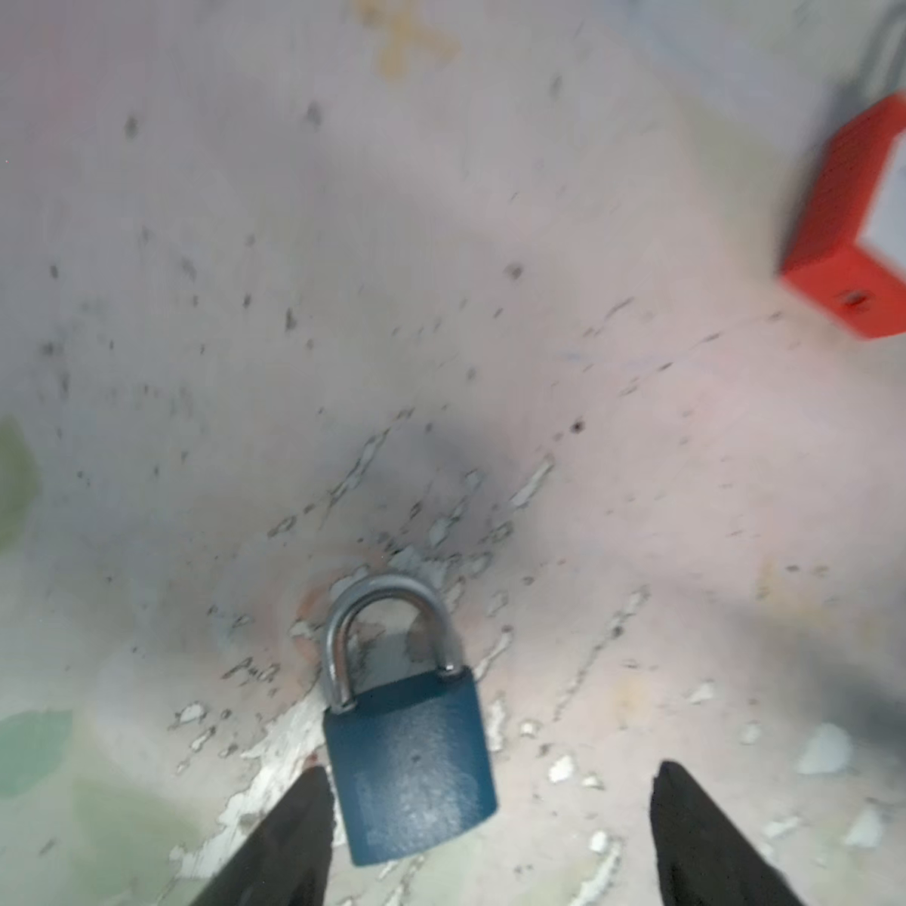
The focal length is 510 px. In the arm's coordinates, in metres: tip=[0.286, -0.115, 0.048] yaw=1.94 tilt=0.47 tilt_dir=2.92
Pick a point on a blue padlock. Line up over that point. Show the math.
Blue padlock: pixel (411, 754)
Going straight down, the gripper lands at: (449, 713)
Offset right in the picture ≈ -0.010 m
Offset up in the picture ≈ -0.008 m
Picture right, in the arm's axes = (cos(yaw), sin(yaw)) = (cos(1.94), sin(1.94)) = (-0.361, 0.933)
Picture up, in the arm's axes = (-sin(yaw), cos(yaw)) = (-0.933, -0.361)
Move = offset right * picture right + offset up * picture up = -0.010 * (-0.361, 0.933) + (-0.008) * (-0.933, -0.361) = (0.011, -0.006) m
Target = tip + move = (0.286, -0.115) + (0.011, -0.006) = (0.297, -0.121) m
Distance to move = sqrt(0.011^2 + (-0.006)^2) = 0.013 m
Lined up before the move (within 0.02 m)? 0.013 < 0.02, so yes
